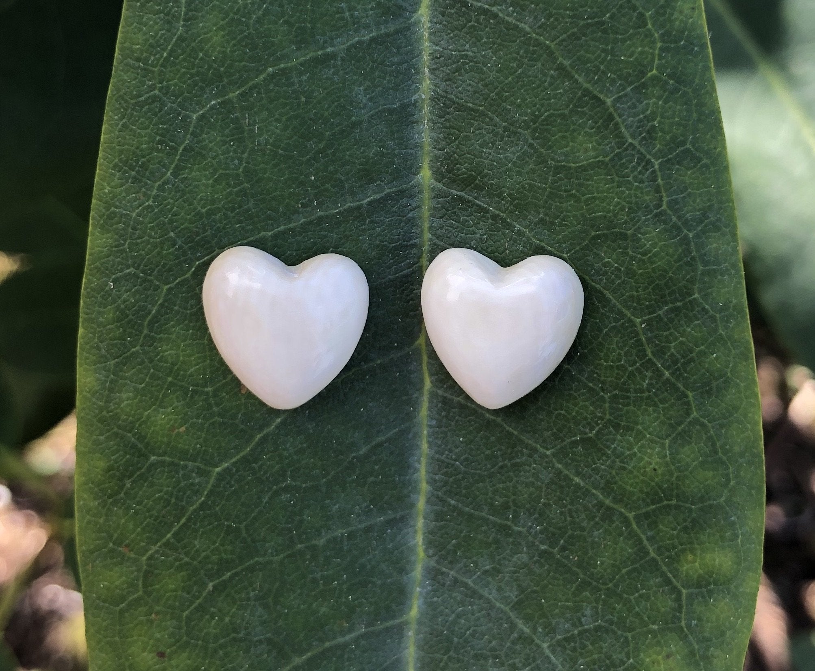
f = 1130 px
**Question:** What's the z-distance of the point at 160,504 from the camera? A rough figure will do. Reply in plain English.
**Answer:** The camera sees the point at 160,504 at a depth of 7 cm.

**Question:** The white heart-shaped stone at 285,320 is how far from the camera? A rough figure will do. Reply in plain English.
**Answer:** The white heart-shaped stone at 285,320 is at a depth of 7 cm.

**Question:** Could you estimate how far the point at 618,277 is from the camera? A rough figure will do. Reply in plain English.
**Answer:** Relative to the camera, the point at 618,277 sits at a depth of 7 cm.

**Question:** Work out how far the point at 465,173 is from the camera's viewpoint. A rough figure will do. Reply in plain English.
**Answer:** The photo places the point at 465,173 at a depth of 7 cm.

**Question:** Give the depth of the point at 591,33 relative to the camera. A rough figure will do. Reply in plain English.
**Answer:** The distance between the lens and the point at 591,33 is 7 cm.

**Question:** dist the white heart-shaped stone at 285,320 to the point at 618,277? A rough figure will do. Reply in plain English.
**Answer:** Going straight from the white heart-shaped stone at 285,320 to the point at 618,277 covers 2 cm.

